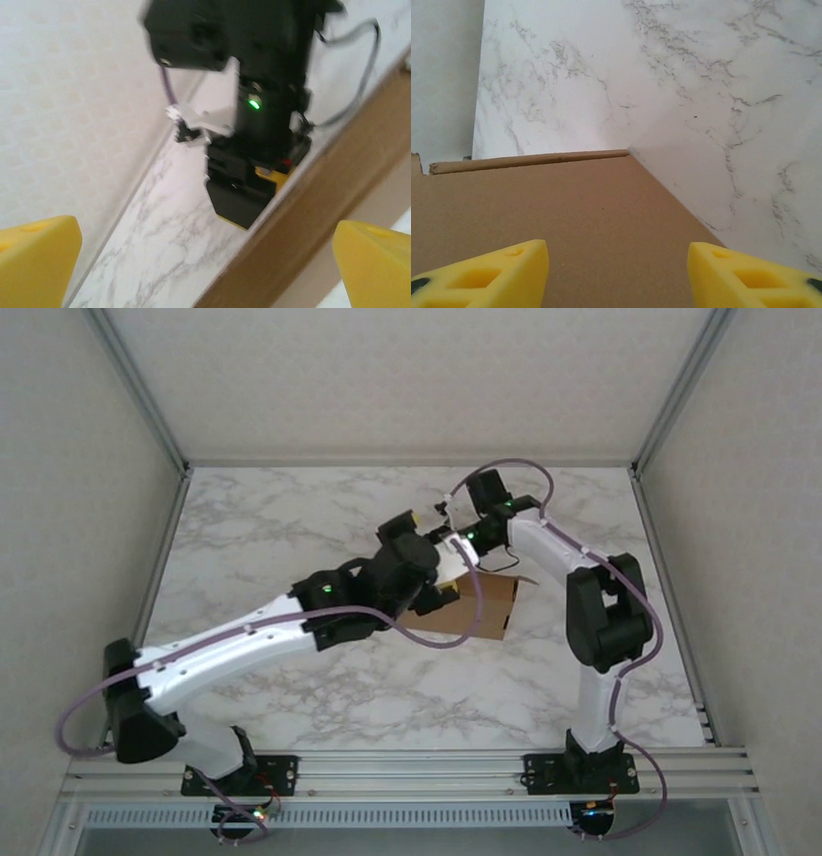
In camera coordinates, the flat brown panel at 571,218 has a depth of 143 mm.
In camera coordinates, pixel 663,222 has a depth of 175 mm.
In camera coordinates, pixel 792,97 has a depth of 148 mm.
